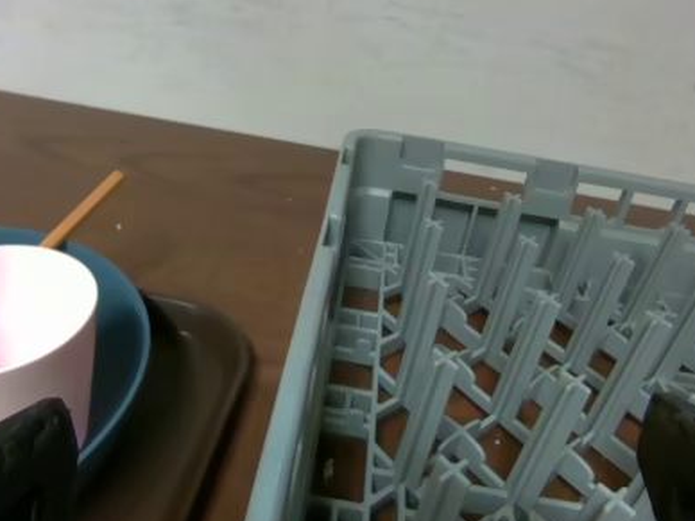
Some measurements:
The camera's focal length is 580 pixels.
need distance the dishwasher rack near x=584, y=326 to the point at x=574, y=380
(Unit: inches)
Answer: 5.5 inches
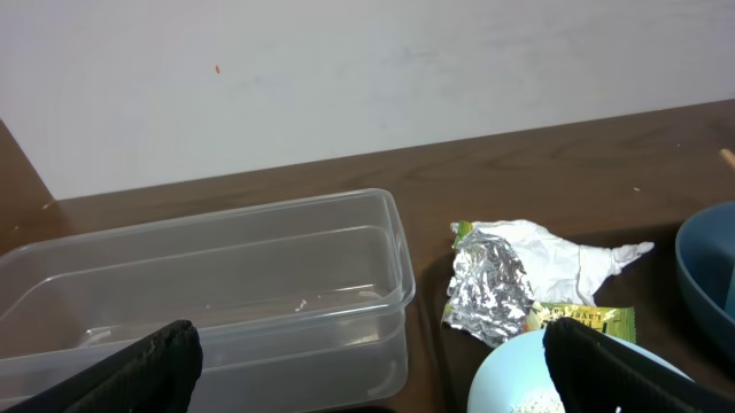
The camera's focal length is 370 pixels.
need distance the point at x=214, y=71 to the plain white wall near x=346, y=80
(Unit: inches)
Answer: 7.5 inches
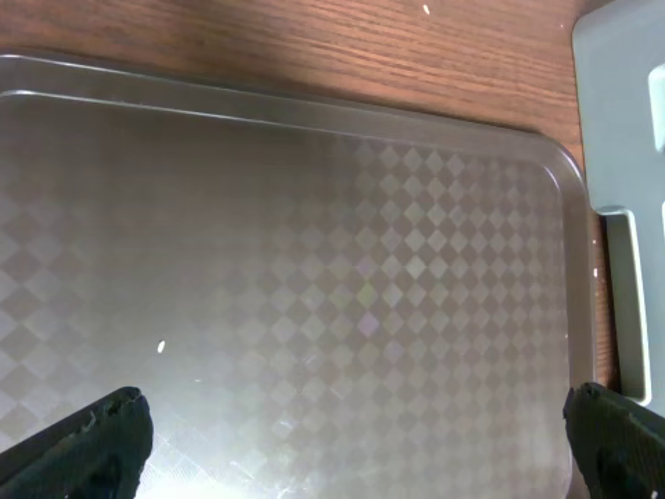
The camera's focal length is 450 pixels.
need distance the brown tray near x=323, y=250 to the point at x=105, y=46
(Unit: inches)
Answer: 6.2 inches
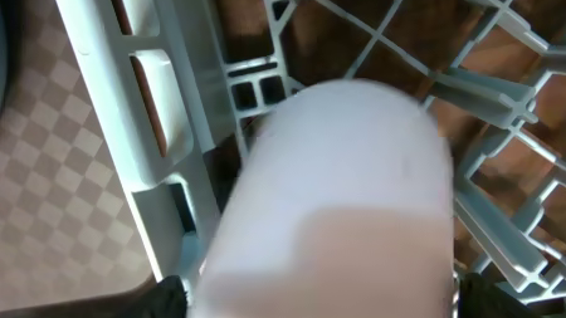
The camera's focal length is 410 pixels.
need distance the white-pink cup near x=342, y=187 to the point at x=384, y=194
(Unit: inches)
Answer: 0.4 inches
